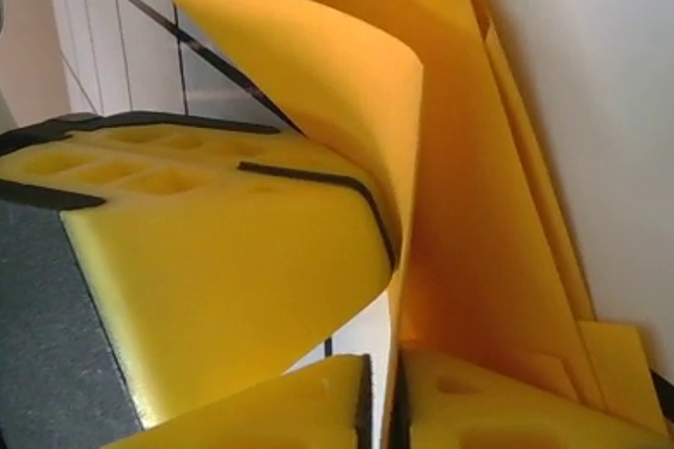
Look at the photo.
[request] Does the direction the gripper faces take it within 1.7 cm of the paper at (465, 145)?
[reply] no
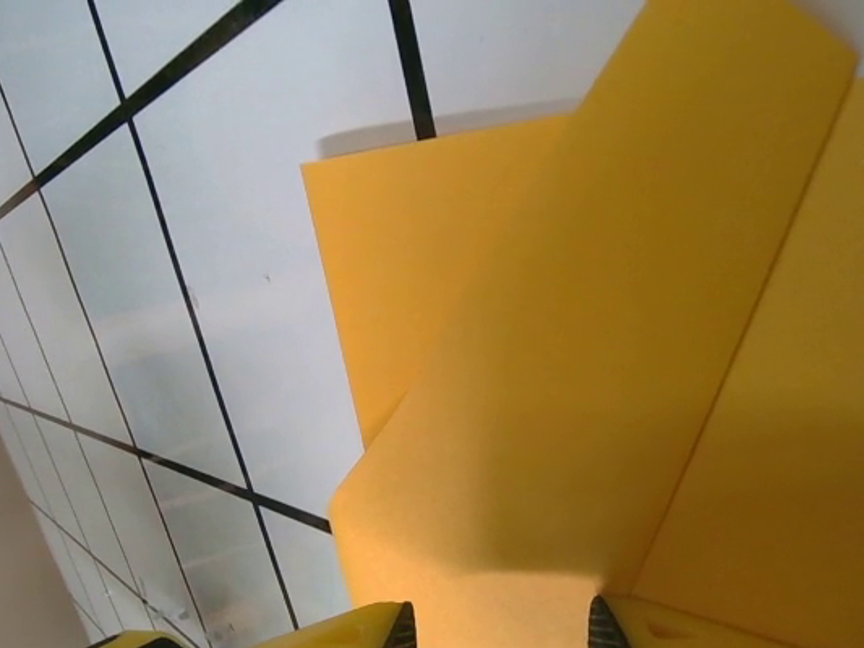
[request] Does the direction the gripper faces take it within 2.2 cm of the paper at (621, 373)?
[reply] no
